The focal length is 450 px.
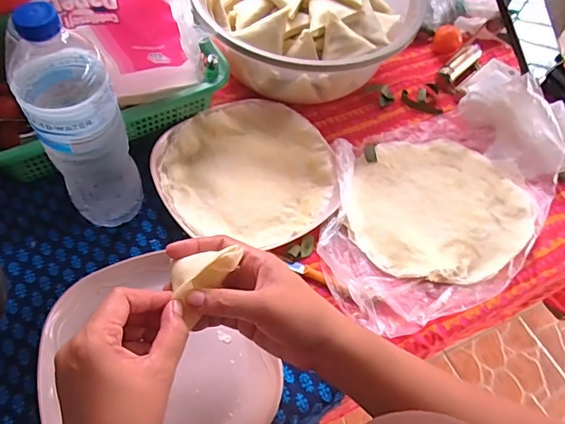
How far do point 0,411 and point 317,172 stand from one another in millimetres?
418

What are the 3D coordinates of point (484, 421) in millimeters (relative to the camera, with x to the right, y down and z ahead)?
(143, 149, 330)

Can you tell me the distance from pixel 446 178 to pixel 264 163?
0.753ft

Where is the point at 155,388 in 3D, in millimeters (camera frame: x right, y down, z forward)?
(-80, 111, 276)

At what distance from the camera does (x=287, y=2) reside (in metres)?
0.559

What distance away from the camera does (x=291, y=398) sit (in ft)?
1.374

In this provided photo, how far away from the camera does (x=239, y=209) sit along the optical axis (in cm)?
52.9

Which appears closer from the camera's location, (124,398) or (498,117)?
(124,398)

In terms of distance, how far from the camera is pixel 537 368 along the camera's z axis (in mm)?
1360

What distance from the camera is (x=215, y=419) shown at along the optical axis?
0.403 m

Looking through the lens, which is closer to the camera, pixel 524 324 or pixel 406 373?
pixel 406 373

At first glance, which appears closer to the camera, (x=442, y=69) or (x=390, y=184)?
(x=390, y=184)

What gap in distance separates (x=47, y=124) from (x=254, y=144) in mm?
278

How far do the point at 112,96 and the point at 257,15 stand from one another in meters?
0.275

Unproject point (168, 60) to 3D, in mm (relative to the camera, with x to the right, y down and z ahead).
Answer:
(-127, -168, 487)

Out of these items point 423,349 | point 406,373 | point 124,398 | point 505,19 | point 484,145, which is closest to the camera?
point 124,398

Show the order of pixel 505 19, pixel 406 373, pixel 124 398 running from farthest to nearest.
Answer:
pixel 505 19 → pixel 406 373 → pixel 124 398

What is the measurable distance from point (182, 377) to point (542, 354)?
4.340 ft

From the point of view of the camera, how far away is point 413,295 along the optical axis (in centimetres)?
48.5

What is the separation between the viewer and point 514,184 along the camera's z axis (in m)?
0.577

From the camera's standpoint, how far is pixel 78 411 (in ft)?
0.833

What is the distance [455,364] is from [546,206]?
0.938m

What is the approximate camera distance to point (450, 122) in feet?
2.010
